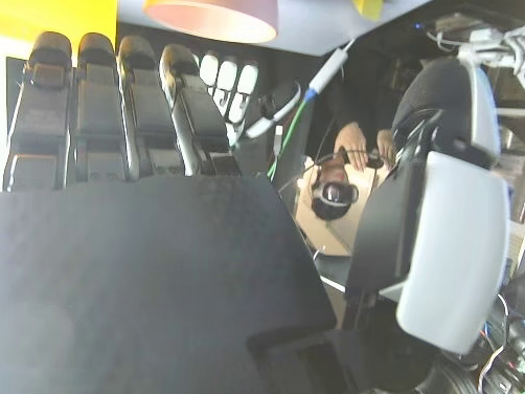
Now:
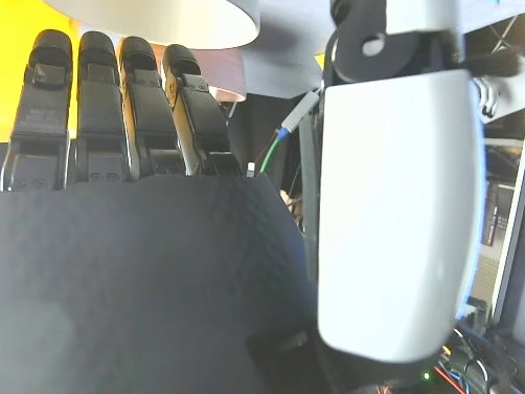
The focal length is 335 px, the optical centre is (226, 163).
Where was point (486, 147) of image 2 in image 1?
out of view
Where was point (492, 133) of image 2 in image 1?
out of view
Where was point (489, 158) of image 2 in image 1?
out of view
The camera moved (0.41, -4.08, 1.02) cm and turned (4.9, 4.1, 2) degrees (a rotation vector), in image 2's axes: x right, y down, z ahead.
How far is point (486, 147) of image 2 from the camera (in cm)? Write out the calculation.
Same point in image 1: out of view, so can't triangulate
Depth by eye ≈ 156.1 cm
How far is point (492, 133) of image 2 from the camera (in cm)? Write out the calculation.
Same point in image 1: out of view, so can't triangulate
Depth by eye ≈ 152.1 cm
